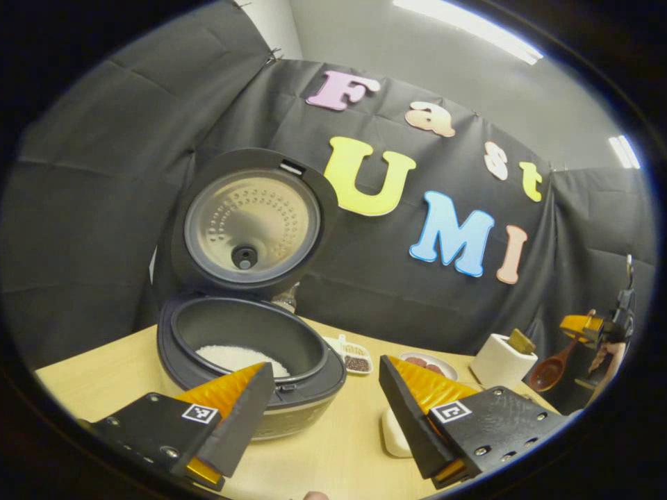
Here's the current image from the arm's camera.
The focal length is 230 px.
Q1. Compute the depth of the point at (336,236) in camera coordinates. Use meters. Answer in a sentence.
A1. The camera is 0.835 m from the point at (336,236).

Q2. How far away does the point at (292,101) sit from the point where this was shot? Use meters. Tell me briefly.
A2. Looks like 0.807 m.

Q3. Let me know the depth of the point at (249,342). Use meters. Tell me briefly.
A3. Roughly 0.355 m from the viewpoint.

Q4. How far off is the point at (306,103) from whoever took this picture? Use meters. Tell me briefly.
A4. 0.815 m.

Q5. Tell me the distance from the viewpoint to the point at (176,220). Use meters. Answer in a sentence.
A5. The point at (176,220) sits about 0.247 m away.

